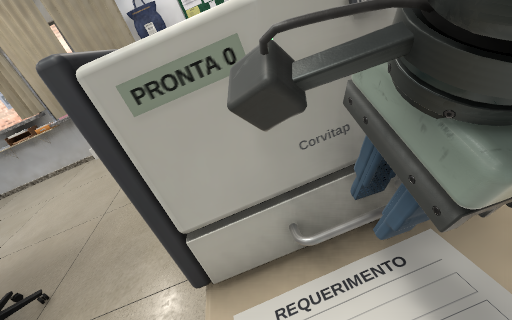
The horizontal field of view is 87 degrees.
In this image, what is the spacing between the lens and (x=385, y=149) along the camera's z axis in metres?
0.15

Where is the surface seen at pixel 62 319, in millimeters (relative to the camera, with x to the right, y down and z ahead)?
(-1069, 881, 1501)

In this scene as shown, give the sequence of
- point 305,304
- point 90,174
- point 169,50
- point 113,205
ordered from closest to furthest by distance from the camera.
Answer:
point 169,50 → point 305,304 → point 113,205 → point 90,174

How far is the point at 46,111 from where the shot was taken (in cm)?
450.0

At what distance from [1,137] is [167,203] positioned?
19.782 feet

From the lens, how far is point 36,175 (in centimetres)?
489.7

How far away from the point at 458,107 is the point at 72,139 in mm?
5686

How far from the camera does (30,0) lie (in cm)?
385.0

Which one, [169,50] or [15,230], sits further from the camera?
[15,230]

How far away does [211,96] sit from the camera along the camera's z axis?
0.22 meters

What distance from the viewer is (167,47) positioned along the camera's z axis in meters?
0.20

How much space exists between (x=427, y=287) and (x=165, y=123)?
0.25 metres

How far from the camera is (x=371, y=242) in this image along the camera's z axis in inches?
10.89

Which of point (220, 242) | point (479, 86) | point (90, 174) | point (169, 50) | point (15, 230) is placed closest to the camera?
point (479, 86)

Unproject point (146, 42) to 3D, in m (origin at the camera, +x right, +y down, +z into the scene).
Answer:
(-0.080, -0.086, 0.198)

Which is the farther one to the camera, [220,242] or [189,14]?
[189,14]

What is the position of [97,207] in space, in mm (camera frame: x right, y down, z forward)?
(-1616, 484, 2770)

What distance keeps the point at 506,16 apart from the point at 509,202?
86 millimetres

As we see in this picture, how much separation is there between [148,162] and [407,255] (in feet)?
0.81

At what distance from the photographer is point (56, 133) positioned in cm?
465.9

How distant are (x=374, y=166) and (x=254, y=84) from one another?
127 millimetres

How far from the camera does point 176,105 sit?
21.7 centimetres

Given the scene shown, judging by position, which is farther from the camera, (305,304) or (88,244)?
(88,244)
